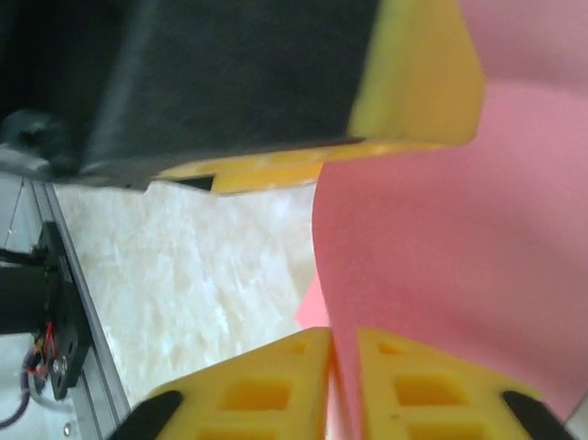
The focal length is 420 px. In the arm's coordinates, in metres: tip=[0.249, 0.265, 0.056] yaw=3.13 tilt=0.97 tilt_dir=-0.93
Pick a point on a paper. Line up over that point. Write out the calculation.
Paper: pixel (515, 250)
Spot straight below the gripper: (449, 334)
Error right in the picture ≈ 0.023 m
Error up in the picture ≈ 0.023 m
Picture right, in the arm's axes = (cos(yaw), sin(yaw)) = (cos(3.13), sin(3.13)) = (-1.000, 0.012)
Picture up, in the arm's axes = (-sin(yaw), cos(yaw)) = (-0.012, -1.000)
Move = error right * picture right + error up * picture up = 0.023 * (-1.000, 0.012) + 0.023 * (-0.012, -1.000) = (-0.023, -0.023) m
Target = tip + move = (0.249, 0.265) + (-0.023, -0.023) = (0.226, 0.242) m
Distance to move = sqrt((-0.023)^2 + (-0.023)^2) = 0.033 m
Lined up already (within 0.02 m)? 0.033 >= 0.02, so no
